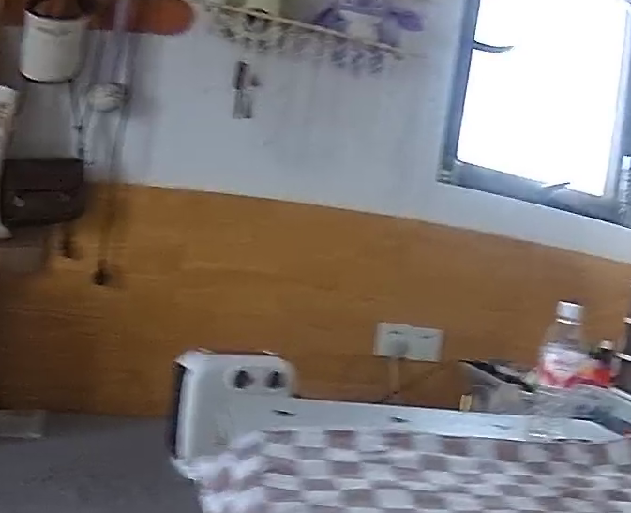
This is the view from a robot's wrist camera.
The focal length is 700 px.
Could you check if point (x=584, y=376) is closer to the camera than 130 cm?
No.
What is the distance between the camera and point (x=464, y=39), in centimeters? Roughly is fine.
179 cm.
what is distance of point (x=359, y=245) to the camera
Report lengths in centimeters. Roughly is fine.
173 cm.
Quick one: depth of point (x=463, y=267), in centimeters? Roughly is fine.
180 cm.
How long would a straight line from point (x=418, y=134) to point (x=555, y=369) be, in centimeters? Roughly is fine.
96 cm.
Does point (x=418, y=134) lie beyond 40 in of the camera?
Yes.
